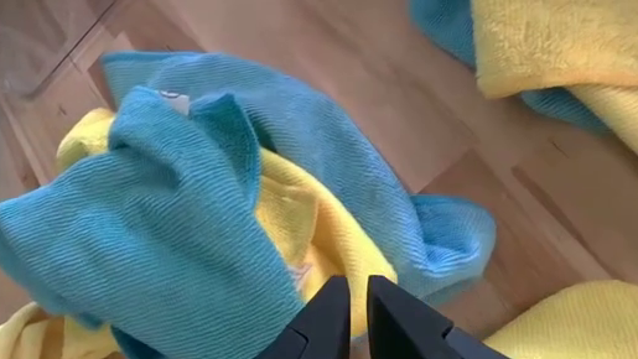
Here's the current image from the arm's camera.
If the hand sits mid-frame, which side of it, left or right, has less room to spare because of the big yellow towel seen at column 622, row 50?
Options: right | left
right
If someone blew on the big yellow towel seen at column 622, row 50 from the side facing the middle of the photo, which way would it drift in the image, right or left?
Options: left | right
right
